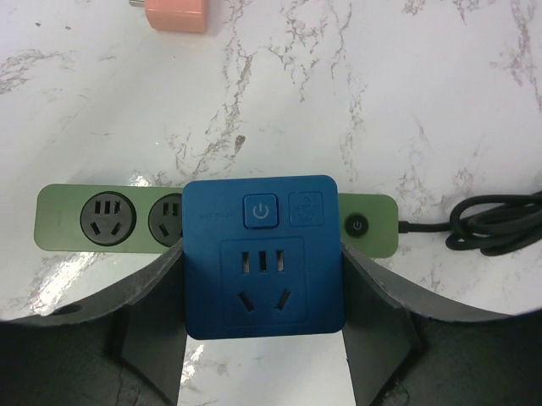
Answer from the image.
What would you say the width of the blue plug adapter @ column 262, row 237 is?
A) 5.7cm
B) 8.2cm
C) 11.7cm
A
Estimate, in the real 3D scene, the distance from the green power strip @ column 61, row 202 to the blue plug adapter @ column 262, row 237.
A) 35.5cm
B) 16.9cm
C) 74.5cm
B
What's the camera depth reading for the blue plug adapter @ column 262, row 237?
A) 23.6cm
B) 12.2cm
B
